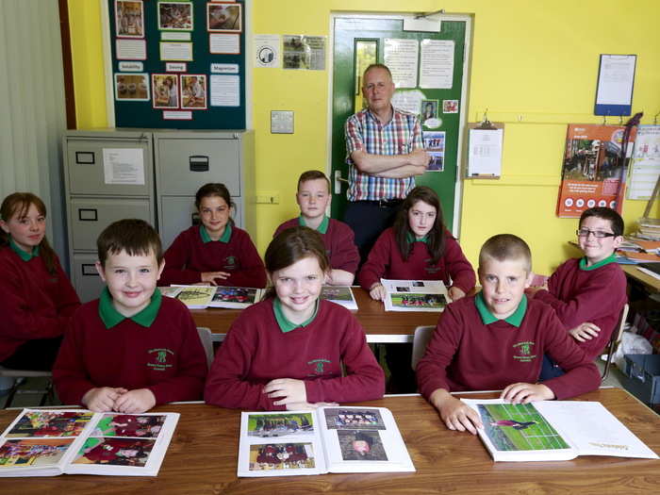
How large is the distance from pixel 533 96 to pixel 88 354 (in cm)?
371

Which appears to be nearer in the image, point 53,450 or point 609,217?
point 53,450

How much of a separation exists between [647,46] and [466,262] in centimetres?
270

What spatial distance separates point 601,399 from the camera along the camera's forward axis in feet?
5.12

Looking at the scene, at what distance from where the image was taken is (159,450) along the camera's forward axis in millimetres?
1229

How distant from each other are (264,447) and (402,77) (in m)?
3.51

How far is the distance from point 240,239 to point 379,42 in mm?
2063

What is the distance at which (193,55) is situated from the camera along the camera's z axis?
413 cm

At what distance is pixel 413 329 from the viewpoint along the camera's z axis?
2.08 meters

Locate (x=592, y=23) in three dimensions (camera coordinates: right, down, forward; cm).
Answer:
(193, -165, 412)

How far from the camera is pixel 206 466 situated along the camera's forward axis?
1188mm

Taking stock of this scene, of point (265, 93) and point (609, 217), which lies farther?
point (265, 93)

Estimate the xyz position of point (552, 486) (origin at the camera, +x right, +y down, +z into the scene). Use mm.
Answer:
(458, 491, 1147)

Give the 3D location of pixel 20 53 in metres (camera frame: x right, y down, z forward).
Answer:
(-1.89, -1.18, 3.41)

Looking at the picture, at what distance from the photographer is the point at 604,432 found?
1347 mm

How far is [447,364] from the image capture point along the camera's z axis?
1.76 m

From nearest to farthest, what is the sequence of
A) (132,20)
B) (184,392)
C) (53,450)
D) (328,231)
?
(53,450)
(184,392)
(328,231)
(132,20)

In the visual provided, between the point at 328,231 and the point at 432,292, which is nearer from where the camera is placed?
the point at 432,292

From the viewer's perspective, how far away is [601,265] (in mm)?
2424

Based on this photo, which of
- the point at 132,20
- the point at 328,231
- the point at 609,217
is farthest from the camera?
the point at 132,20

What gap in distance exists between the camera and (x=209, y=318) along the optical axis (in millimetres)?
2158

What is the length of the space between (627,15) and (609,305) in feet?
9.25

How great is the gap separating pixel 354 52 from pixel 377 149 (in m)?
1.03
